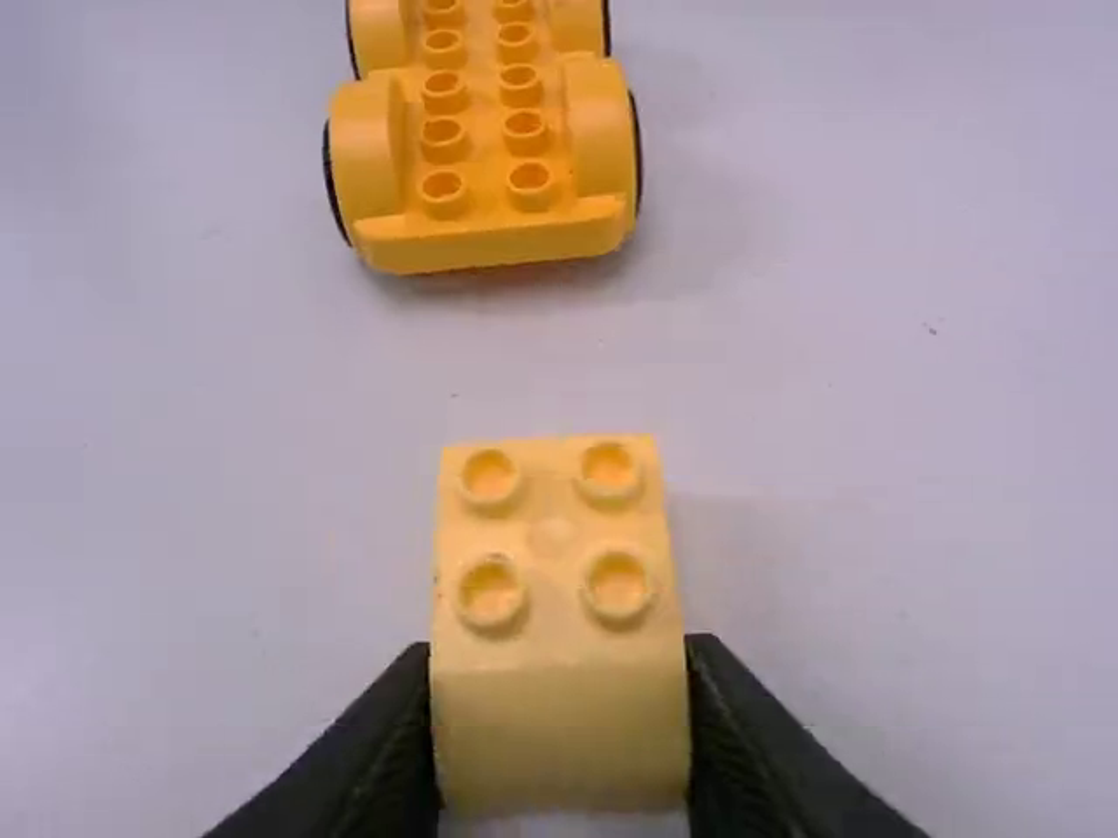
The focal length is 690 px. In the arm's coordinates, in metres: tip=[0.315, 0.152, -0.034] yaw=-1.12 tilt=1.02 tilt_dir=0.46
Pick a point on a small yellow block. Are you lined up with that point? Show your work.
Small yellow block: pixel (561, 727)
Where the gripper would land if lowered vertically: (566, 678)
Gap right in the picture ~ 0.001 m
Gap up in the picture ~ -0.008 m
Picture right, in the arm's axes = (cos(yaw), sin(yaw)) = (cos(-1.12), sin(-1.12)) = (0.436, -0.900)
Picture up, in the arm's axes = (-sin(yaw), cos(yaw)) = (0.900, 0.436)
Move = gap right * picture right + gap up * picture up = 0.001 * (0.436, -0.900) + (-0.008) * (0.900, 0.436) = (-0.007, -0.004) m
New position = tip + move = (0.315, 0.152) + (-0.007, -0.004) = (0.308, 0.148) m
Length of the move = sqrt((-0.007)**2 + (-0.004)**2) = 0.008 m
Lined up (within 0.02 m)? 0.008 < 0.02, so yes
